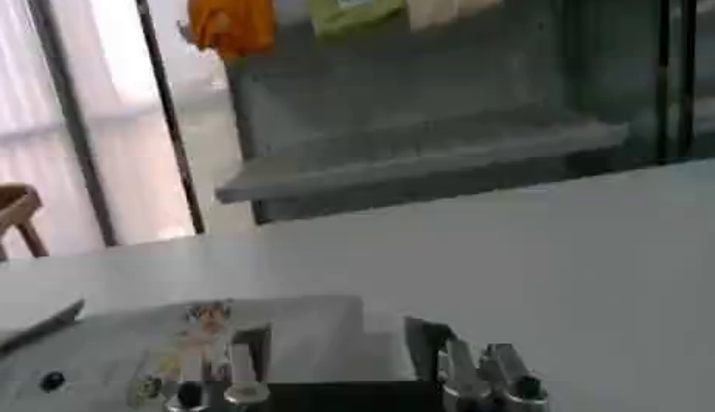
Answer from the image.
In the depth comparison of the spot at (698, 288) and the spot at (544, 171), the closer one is the spot at (698, 288).
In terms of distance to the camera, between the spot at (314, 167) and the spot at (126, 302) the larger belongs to the spot at (314, 167).
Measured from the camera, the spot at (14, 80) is 182 centimetres away.
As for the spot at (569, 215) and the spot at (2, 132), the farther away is the spot at (2, 132).
